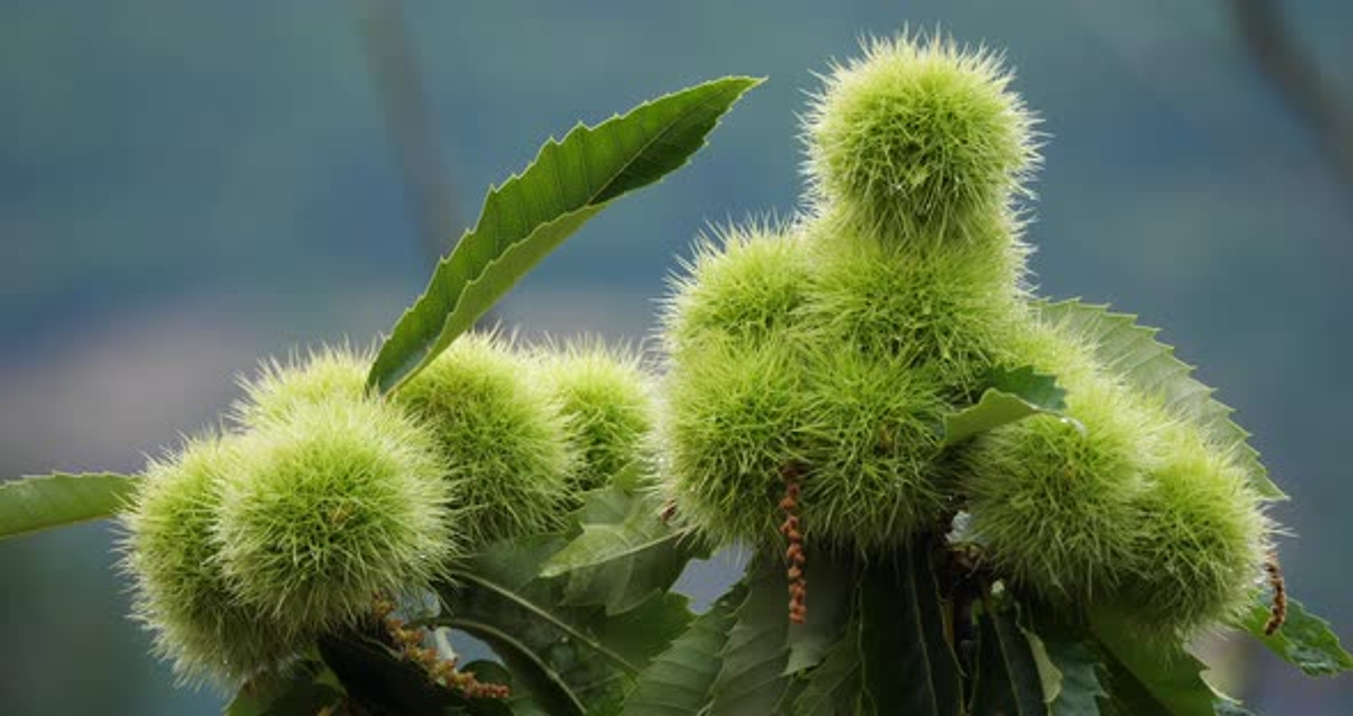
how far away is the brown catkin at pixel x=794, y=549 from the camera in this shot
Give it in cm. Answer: 62.4 centimetres.
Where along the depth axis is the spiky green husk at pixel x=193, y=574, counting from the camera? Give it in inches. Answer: 26.8 inches.
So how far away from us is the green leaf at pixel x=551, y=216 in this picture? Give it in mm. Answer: 692 millimetres.
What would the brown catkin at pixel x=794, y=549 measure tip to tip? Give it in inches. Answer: 1.5 inches.
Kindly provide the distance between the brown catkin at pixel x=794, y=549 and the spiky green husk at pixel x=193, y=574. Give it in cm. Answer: 16.4 centimetres.
